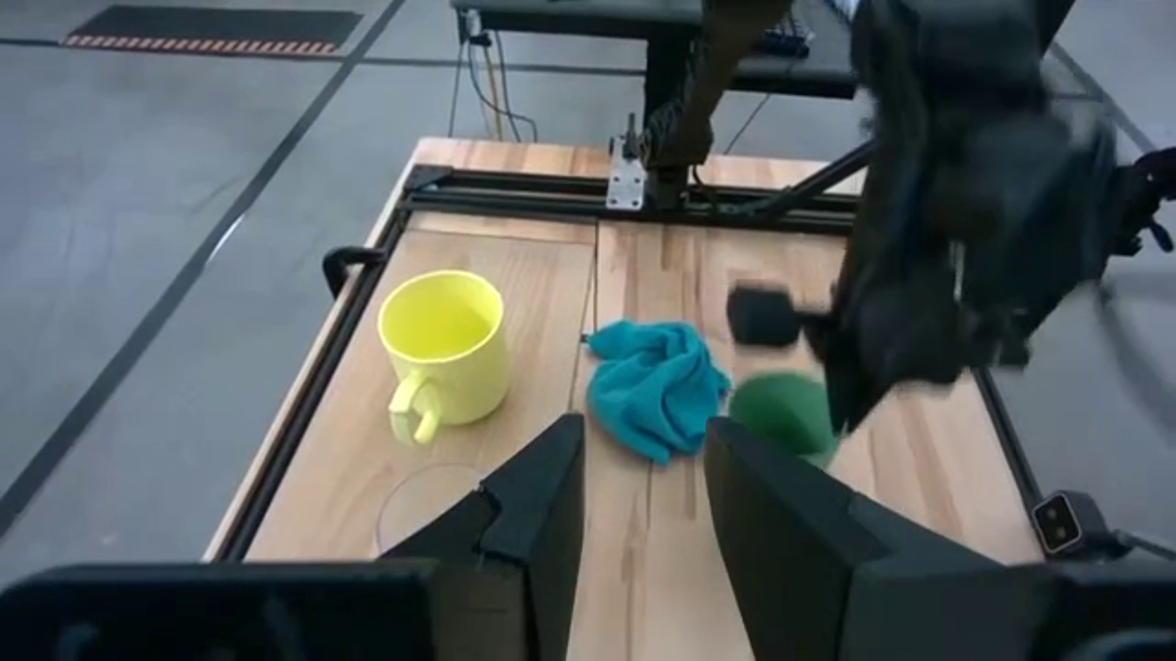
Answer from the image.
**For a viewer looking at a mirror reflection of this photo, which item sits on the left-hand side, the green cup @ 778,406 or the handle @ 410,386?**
the green cup

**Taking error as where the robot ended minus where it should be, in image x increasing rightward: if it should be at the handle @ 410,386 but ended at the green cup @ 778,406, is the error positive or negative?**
positive

